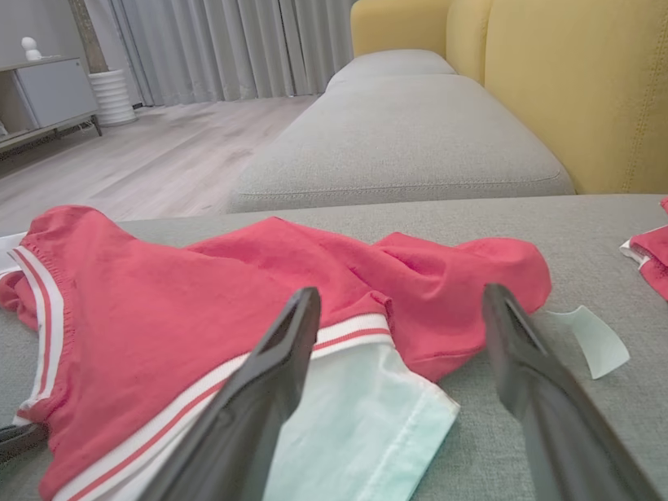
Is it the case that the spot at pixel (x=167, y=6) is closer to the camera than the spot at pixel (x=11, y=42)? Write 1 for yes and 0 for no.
0
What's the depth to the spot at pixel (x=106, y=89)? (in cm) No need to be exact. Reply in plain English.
Around 305 centimetres.
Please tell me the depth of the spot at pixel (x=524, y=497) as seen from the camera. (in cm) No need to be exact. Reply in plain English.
It's roughly 14 centimetres from the lens.
